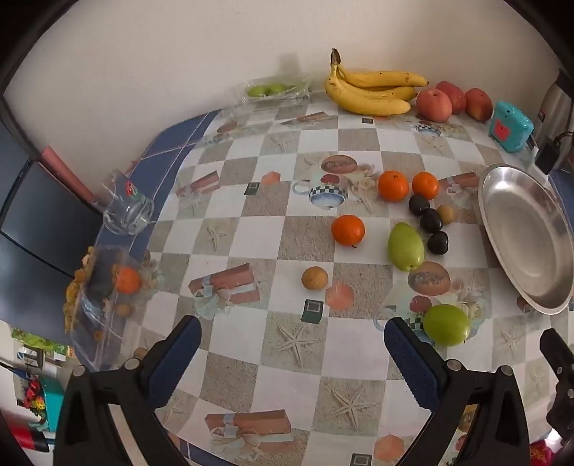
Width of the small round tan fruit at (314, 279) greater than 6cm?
nope
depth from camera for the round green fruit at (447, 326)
Depth: 16cm.
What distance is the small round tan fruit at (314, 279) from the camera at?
It's roughly 21cm from the lens.
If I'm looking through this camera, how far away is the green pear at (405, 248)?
Approximately 20cm.
